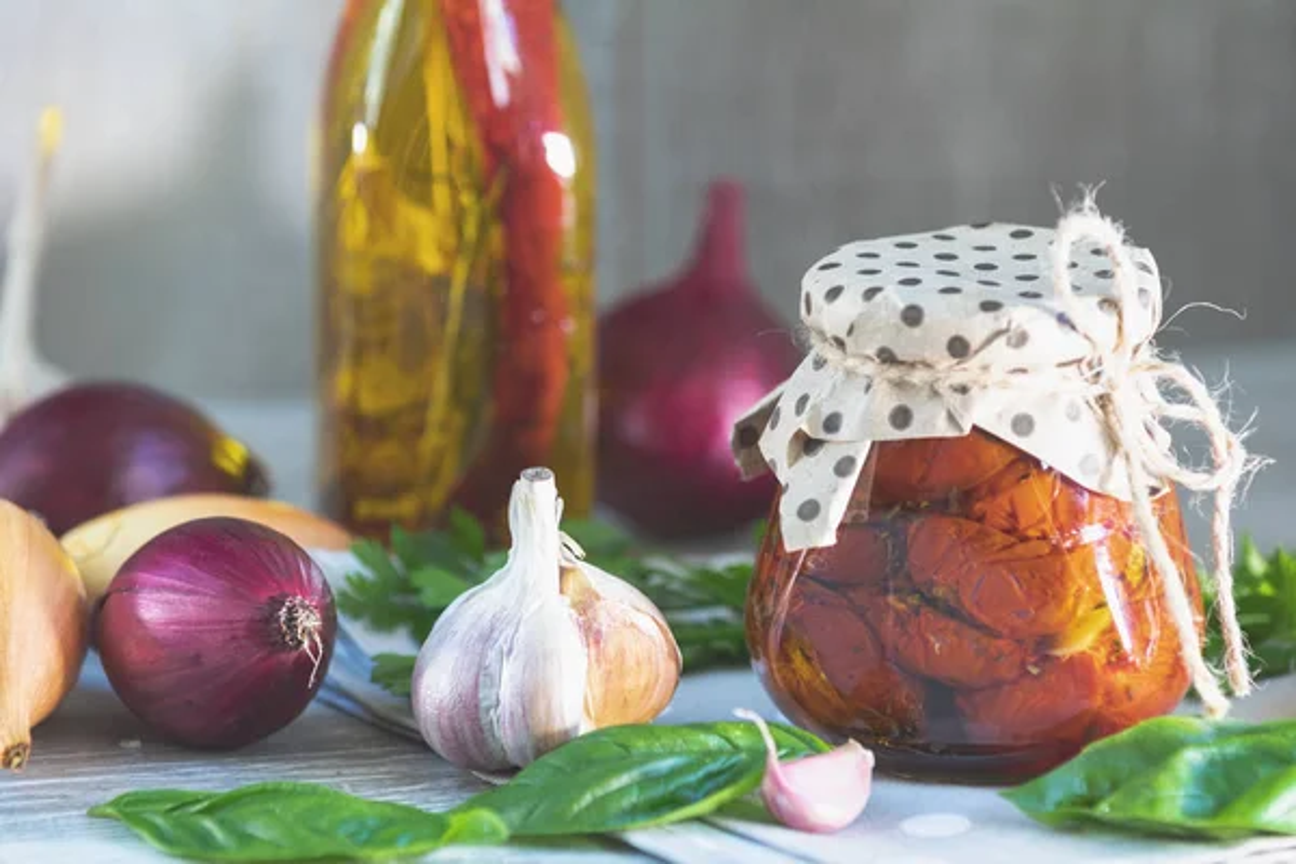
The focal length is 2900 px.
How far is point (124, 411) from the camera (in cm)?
70.3
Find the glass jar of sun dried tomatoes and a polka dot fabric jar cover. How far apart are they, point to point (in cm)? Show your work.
Glass jar of sun dried tomatoes: at (955, 515), depth: about 52.1 cm
Polka dot fabric jar cover: at (955, 340), depth: about 51.2 cm
Offset in the image plane: about 3.1 cm
Depth offset = 52.1 - 51.2 = 0.9 cm
Distance = sqrt(offset in the image plane^2 + depth offset^2) = sqrt(3.1^2 + 0.9^2) = 3.2 cm
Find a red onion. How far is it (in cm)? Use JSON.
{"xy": [690, 385], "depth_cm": 83.6}
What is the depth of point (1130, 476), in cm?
51.8
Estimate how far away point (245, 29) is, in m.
1.089
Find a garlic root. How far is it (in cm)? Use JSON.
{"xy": [541, 649], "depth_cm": 53.2}
